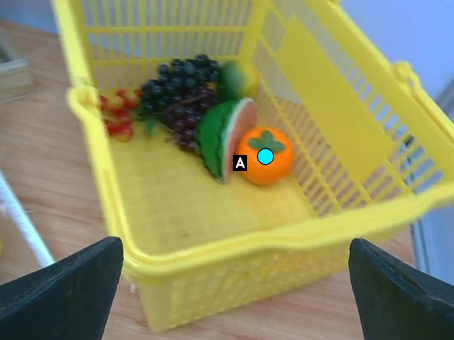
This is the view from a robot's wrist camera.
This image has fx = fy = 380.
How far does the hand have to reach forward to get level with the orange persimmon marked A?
approximately 303 mm
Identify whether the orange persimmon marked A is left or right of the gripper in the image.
right
